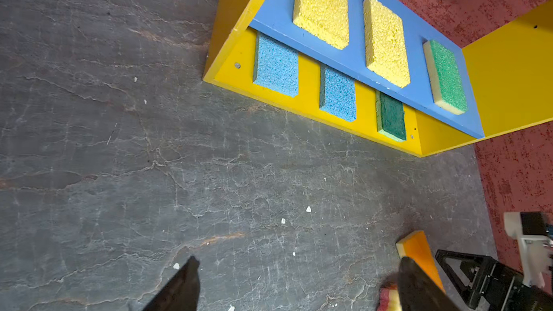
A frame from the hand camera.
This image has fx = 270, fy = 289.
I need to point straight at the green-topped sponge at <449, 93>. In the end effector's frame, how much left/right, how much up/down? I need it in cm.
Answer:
25.3 centimetres right; 7.3 centimetres down.
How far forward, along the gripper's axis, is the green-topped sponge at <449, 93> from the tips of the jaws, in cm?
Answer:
35.0 centimetres.
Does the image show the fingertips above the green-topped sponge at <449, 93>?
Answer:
No.
